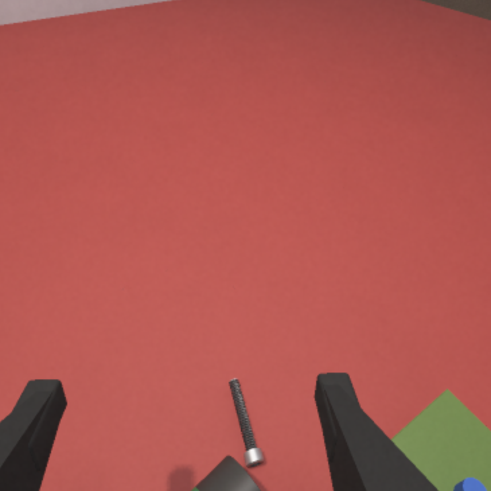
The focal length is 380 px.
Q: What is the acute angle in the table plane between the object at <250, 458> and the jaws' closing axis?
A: 77 deg
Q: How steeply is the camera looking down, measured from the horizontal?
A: 48 deg
